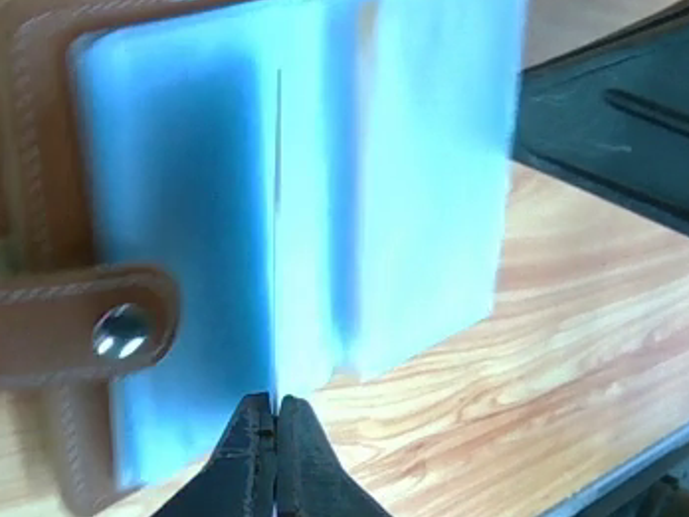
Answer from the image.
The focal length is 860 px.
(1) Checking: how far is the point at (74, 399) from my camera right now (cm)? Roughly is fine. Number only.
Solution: 16
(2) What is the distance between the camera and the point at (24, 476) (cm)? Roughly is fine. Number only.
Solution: 17
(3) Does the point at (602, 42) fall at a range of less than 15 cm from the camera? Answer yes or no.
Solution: no
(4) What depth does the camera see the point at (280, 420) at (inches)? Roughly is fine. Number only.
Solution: 5
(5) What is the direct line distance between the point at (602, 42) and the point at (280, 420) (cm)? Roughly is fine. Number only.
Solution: 15
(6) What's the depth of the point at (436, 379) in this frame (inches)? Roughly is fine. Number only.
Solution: 11
